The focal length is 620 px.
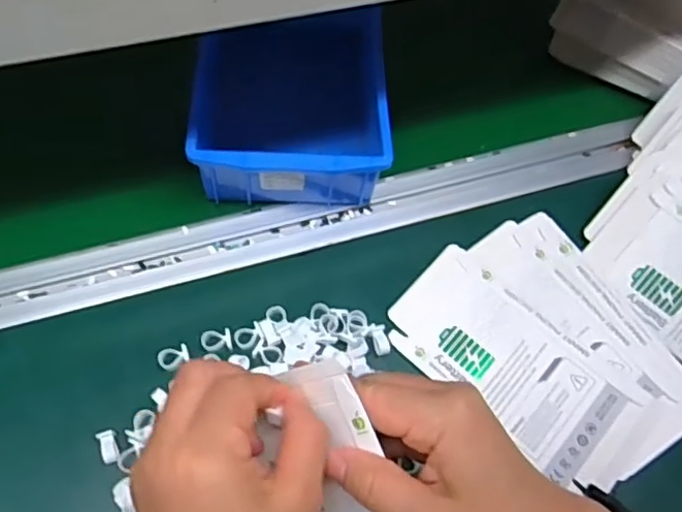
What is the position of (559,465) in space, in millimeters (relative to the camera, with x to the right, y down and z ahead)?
(136, 130, 389)

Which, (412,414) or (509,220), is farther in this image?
(509,220)

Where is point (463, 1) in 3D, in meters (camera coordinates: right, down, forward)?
(0.110, -0.228, 0.561)

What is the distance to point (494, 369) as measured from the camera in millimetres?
410

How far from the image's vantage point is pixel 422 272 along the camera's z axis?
0.434m

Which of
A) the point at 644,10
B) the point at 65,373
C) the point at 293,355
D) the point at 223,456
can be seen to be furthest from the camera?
the point at 65,373

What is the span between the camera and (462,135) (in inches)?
23.75

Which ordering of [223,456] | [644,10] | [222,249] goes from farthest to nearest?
[644,10]
[222,249]
[223,456]

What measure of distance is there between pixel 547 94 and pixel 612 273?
0.617ft

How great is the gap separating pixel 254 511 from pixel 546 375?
235mm

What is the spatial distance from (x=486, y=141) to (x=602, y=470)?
31.9 centimetres

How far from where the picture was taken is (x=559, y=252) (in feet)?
1.478

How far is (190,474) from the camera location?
24.5 centimetres

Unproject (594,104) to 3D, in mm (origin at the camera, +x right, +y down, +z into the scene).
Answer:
(218, -130, 536)

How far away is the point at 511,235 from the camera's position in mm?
453

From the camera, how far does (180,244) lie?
43.8 centimetres

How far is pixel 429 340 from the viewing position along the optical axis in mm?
414

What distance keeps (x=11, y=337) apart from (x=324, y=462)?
42.0cm

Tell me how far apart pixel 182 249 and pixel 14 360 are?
264 millimetres

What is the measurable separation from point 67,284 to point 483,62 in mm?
401

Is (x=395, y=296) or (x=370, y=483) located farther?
(x=395, y=296)

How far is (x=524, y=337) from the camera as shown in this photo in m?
0.419

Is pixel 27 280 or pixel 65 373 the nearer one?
pixel 27 280
